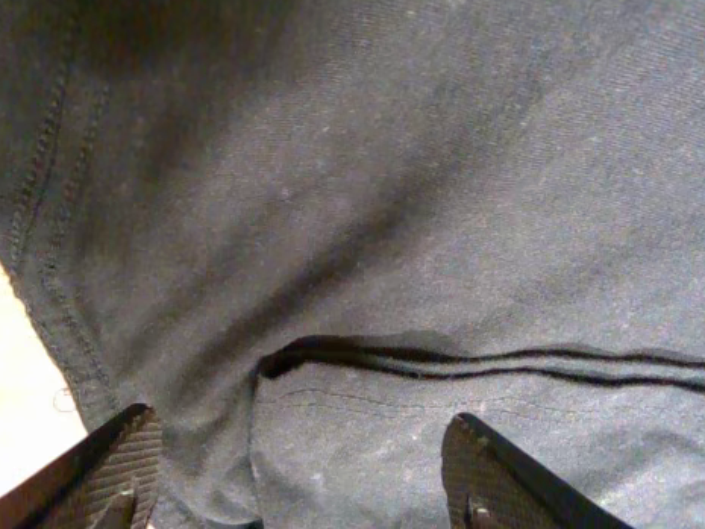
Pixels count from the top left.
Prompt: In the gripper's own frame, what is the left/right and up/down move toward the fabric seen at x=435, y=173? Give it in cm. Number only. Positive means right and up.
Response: +3.0, +4.0

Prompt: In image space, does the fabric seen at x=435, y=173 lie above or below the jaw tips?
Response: above

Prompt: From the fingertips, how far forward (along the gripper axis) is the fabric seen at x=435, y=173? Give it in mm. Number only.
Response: 37

